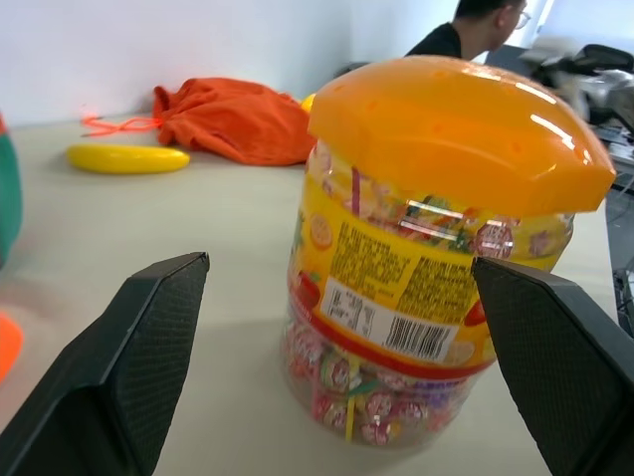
The surface at column 389, row 94 lies at roughly 14.3 centimeters from the camera.
In camera coordinates, the surface at column 321, row 330 has a depth of 18.8 centimeters.
From the lens, the surface at column 318, row 426 is about 22.8 centimeters away.
The distance between the camera and the surface at column 471, row 324 comes out to 15.9 centimeters.
Between the surface at column 317, row 203 and the surface at column 332, row 430, the distance is 12.8 centimeters.
